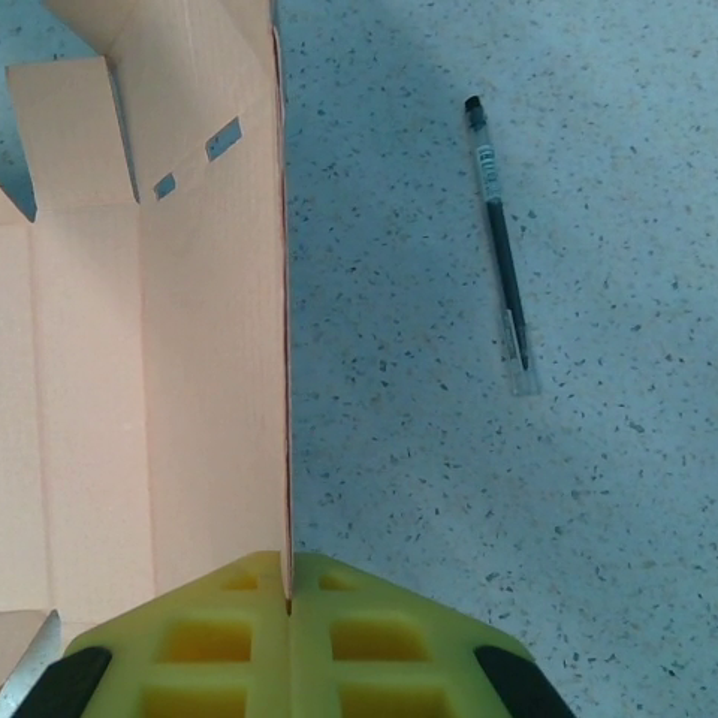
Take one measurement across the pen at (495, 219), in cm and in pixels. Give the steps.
Physical size: about 13.2 cm
Opposite edges: (473, 96), (524, 370)
Size in the image = sqrt((524 - 473)^2 + (370 - 96)^2) = 279 px
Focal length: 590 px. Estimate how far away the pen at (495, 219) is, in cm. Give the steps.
Distance = focal length * physical size / size in the image = 590 * 13.2 / 279 = 27.9 cm
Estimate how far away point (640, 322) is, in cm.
27.3
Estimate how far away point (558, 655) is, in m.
0.24
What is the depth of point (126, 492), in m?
0.20
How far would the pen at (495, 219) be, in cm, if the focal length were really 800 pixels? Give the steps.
Distance = focal length * physical size / size in the image = 800 * 13.2 / 279 = 37.8 cm
